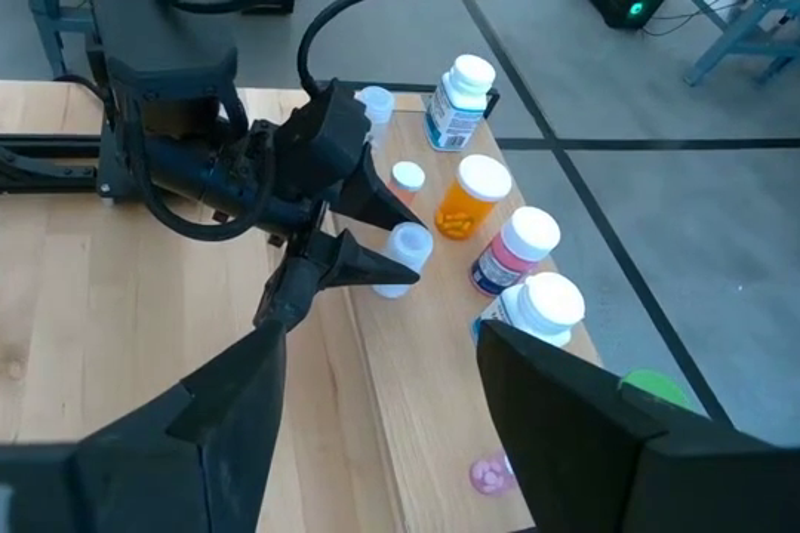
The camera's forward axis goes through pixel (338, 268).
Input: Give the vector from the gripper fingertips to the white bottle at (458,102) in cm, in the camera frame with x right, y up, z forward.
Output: [10.1, 16.7, 33.1]
